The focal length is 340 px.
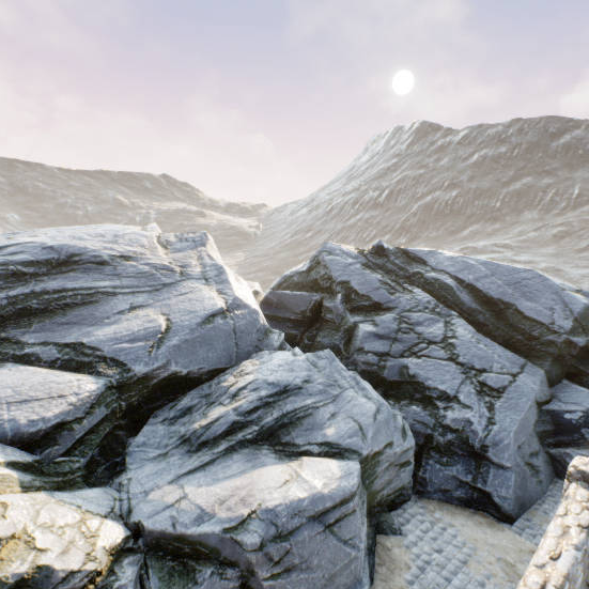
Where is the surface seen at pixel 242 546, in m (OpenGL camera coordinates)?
(-0.88, -4.27, -5.75)

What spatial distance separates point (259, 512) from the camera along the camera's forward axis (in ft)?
20.4

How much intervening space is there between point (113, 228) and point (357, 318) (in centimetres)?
1205

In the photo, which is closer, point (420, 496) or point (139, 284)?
point (420, 496)

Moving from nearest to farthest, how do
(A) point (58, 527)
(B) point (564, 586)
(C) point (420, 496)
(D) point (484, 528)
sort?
(B) point (564, 586)
(A) point (58, 527)
(D) point (484, 528)
(C) point (420, 496)

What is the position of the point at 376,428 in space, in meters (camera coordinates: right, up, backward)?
(2.03, -3.29, -8.27)

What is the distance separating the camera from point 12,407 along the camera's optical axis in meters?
7.14

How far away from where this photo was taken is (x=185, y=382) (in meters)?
10.3

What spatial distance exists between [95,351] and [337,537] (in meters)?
7.55

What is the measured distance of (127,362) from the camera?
9.07 metres

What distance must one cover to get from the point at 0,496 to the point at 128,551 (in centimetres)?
235

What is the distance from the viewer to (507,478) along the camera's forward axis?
900 centimetres

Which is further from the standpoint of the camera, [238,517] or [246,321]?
[246,321]

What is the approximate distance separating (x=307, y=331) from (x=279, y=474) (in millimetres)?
9322

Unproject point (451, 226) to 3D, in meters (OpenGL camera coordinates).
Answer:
(34.17, 14.73, -73.28)

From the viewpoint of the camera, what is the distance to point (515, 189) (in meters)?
72.1

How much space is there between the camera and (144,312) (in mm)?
11368

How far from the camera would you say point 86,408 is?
25.5 feet

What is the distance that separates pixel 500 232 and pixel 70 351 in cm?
7329

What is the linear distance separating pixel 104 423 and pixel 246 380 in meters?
3.63

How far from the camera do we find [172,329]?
10.4 meters

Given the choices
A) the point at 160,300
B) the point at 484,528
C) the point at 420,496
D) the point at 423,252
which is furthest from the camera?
the point at 423,252

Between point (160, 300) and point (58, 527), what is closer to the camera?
point (58, 527)
